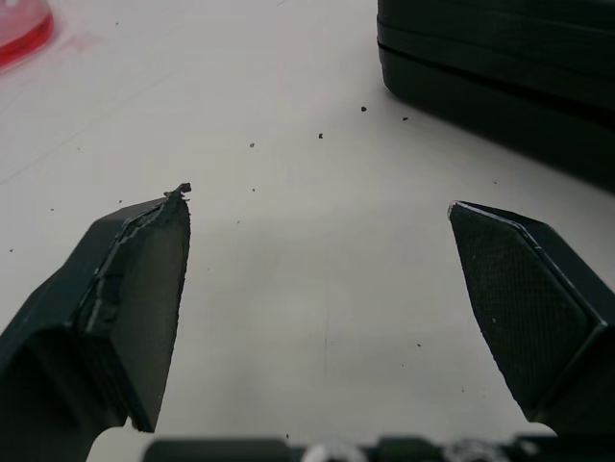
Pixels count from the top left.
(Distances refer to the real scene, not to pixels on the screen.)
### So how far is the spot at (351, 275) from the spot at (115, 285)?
about 3.4 in

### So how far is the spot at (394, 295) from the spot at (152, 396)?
about 3.1 in

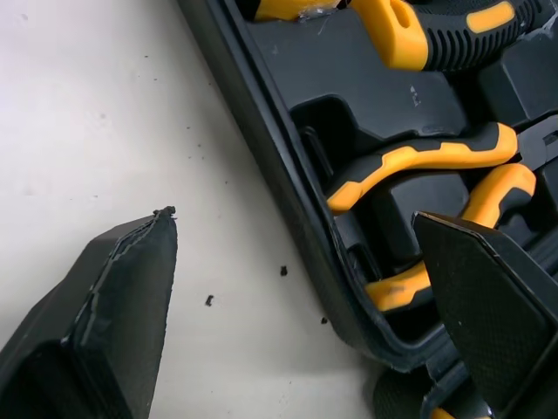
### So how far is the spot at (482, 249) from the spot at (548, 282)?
about 0.5 in

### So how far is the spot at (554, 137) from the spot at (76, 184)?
about 7.4 in

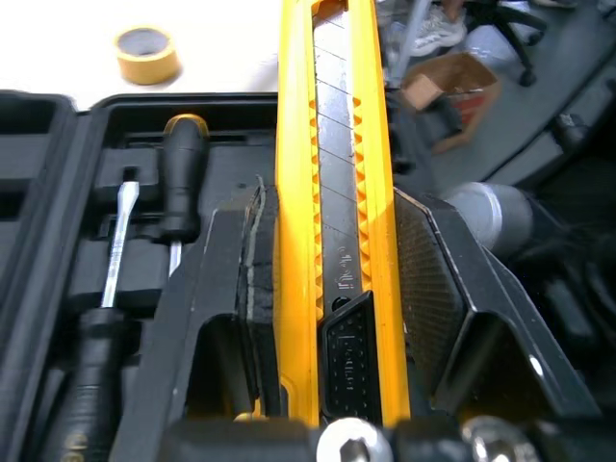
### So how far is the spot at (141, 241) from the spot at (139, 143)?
about 2.7 in

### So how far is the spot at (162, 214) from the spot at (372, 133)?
about 5.1 in

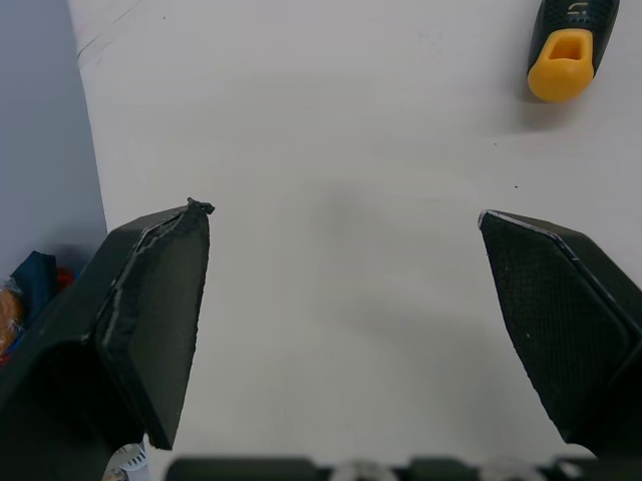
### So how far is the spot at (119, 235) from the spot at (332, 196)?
about 4.2 in

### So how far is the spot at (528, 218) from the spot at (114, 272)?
about 3.2 in

